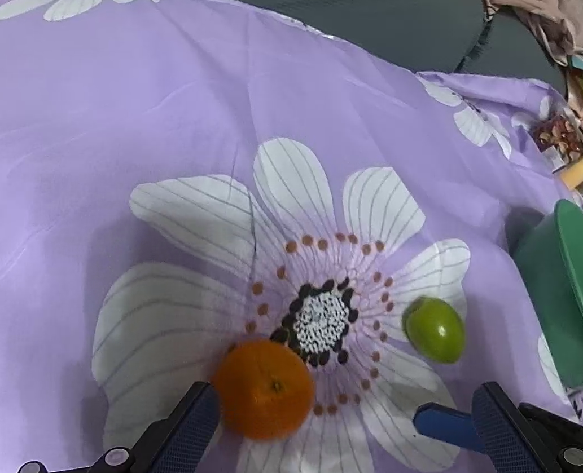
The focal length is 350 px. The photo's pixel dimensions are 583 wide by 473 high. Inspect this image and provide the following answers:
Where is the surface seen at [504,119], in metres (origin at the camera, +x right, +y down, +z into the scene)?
(0.396, -0.244, 0.556)

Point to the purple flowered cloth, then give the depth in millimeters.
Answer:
(68, 157), 166 millimeters

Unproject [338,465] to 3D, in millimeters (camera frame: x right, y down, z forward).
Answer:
(20, 112, 143)

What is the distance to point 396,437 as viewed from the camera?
162 millimetres

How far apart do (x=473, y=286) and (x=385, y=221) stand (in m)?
0.087

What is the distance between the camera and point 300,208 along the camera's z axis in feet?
0.606

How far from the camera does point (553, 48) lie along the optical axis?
0.458 m

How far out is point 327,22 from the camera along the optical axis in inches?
16.59

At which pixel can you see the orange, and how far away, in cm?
(264, 389), 12.1 cm

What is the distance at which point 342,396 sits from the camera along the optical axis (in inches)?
6.55

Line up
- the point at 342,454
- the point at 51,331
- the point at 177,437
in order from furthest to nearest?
the point at 342,454 > the point at 51,331 > the point at 177,437

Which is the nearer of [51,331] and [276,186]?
[51,331]

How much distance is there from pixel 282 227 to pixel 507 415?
128 mm

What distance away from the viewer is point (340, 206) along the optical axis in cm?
20.2

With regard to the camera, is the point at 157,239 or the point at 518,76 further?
the point at 518,76

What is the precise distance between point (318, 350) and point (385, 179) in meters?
0.134

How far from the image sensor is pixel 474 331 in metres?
0.218

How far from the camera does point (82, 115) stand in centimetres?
18.4

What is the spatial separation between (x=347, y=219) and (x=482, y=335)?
0.135 m

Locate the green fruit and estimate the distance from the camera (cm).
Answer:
[435,330], 18.5 cm
